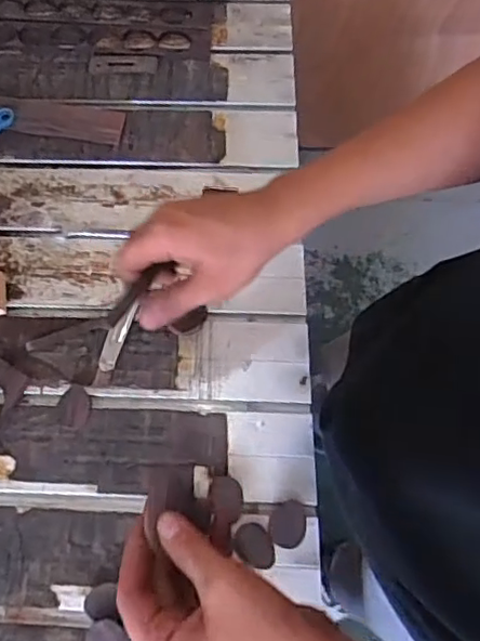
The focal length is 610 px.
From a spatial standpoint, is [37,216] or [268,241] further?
[37,216]

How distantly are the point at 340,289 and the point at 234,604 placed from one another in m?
1.240

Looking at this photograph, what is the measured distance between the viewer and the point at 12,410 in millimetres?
698

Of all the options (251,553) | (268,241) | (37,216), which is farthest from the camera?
(37,216)

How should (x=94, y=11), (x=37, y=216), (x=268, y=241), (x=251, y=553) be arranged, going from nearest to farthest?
(x=268, y=241) < (x=251, y=553) < (x=37, y=216) < (x=94, y=11)

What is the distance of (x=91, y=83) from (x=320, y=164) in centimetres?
51.2

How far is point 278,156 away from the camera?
80.1 cm

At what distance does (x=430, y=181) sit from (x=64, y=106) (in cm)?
54.9

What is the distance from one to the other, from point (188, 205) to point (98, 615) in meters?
0.424

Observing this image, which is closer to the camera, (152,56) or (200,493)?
(200,493)

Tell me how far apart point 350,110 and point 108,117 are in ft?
2.907

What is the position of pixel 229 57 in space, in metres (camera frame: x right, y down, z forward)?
(-0.014, -0.385, 0.846)

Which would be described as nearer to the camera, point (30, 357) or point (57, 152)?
point (30, 357)

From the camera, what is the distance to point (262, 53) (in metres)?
0.853

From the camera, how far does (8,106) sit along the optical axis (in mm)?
779

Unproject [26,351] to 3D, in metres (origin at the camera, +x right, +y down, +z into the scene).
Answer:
(-0.248, 0.031, 0.710)

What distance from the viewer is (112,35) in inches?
32.72

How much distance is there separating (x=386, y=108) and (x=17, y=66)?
1.008m

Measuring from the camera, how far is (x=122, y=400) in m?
0.709

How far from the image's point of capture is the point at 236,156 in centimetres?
79.7

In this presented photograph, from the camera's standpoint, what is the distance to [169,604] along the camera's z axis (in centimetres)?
39.5

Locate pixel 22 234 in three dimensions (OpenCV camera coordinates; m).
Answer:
(-0.278, -0.111, 0.755)

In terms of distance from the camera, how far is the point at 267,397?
72.5cm
